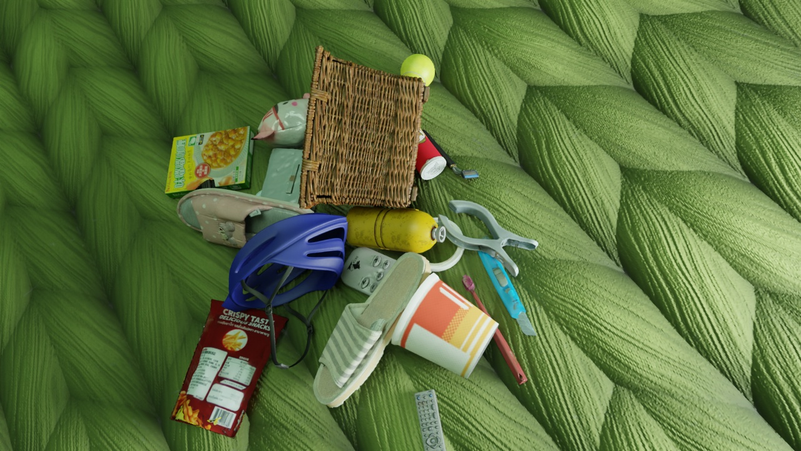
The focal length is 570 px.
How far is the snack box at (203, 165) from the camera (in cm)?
113.4
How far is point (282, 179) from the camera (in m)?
1.03
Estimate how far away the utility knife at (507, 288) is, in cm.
92.0
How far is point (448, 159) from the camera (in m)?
1.03
